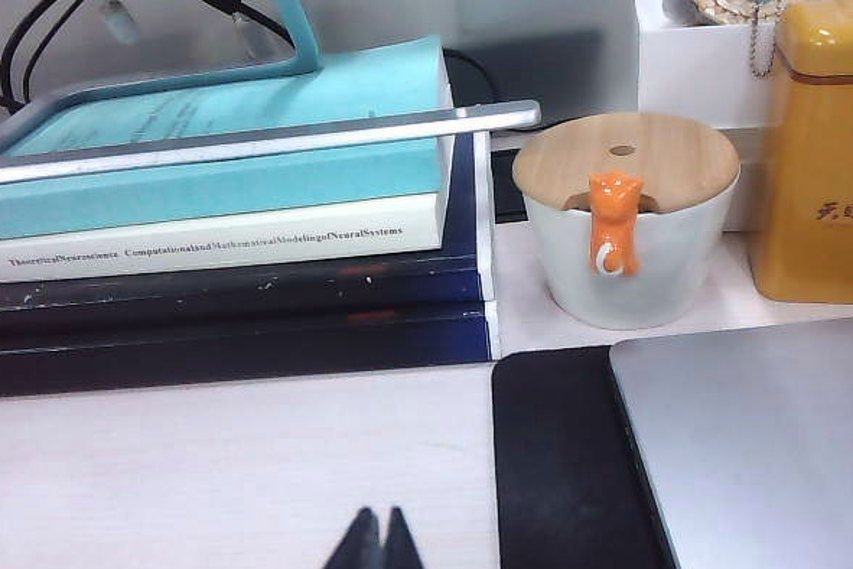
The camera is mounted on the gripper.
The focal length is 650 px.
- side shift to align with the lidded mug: 79 mm right
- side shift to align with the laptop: 124 mm right
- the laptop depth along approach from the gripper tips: 106 mm
